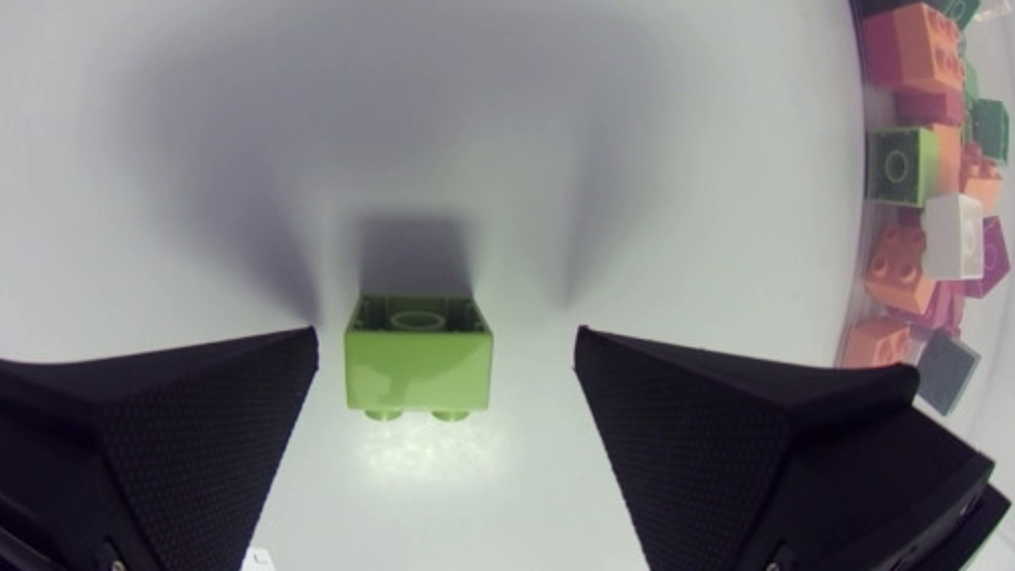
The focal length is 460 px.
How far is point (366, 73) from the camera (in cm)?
11.7
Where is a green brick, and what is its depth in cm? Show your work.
Pixel: (420, 356)
Endpoints: (343, 355), (490, 358)
Size in the image = √((490 − 343)² + (358 − 355)²) = 147 px
Real size ≈ 3.1 cm
Distance from the camera = focal length × real size ÷ size in the image = 460 × 3.1 ÷ 147 = 9.7 cm
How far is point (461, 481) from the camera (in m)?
0.13
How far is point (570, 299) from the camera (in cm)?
12.9
